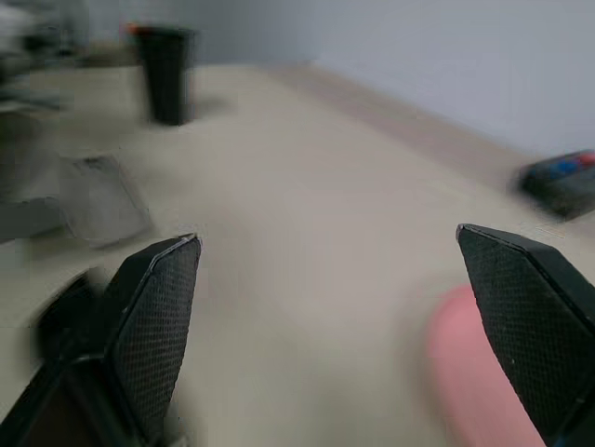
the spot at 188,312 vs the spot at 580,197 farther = spot at 580,197
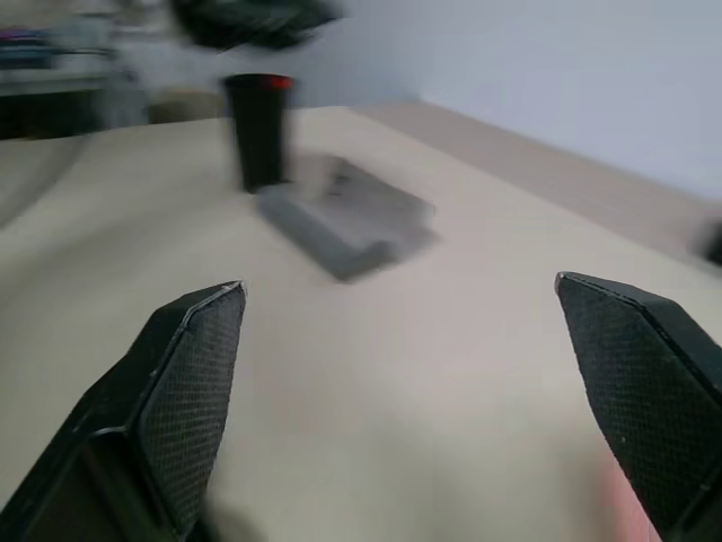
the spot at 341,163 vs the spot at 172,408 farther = spot at 341,163
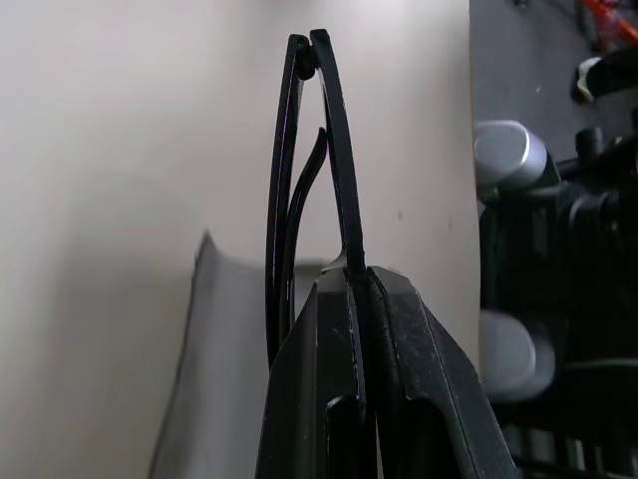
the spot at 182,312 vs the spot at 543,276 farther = spot at 543,276
